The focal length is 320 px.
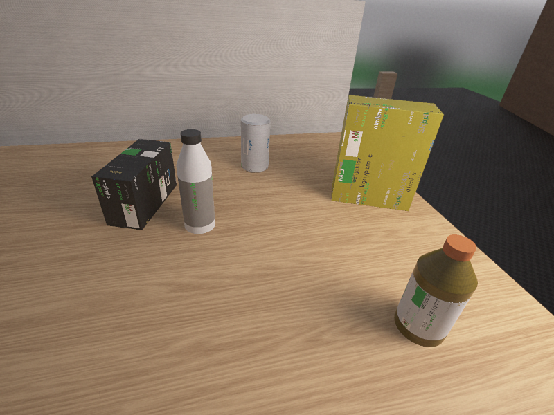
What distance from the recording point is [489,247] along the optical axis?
2.051 m

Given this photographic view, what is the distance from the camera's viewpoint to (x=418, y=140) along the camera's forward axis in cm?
56.8

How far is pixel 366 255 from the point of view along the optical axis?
53.5cm

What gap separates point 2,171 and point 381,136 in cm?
79.4

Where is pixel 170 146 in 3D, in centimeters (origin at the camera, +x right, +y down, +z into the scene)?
(-21.1, -12.1, 62.5)

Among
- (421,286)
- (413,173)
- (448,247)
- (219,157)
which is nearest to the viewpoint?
(448,247)

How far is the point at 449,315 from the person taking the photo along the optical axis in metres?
0.364

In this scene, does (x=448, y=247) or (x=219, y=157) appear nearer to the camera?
(x=448, y=247)

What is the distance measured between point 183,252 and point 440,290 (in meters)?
0.372

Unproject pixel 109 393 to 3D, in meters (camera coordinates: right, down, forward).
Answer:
(-0.177, 0.198, 0.335)

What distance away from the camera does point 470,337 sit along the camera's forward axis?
41.6 centimetres

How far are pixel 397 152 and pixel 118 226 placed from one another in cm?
52.0

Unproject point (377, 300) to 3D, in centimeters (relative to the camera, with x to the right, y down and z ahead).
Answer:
(14.6, 13.5, 45.8)

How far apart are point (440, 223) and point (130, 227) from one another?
0.582 meters

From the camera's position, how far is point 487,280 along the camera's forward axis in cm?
50.4

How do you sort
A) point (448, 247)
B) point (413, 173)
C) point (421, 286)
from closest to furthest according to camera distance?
point (448, 247)
point (421, 286)
point (413, 173)

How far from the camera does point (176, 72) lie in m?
0.851

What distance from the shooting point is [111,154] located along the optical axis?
0.783 metres

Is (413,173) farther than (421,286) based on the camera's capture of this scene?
Yes

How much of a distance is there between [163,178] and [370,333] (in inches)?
17.86

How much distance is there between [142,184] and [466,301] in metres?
0.498

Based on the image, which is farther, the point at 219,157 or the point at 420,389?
the point at 219,157

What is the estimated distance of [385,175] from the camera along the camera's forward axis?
0.615m
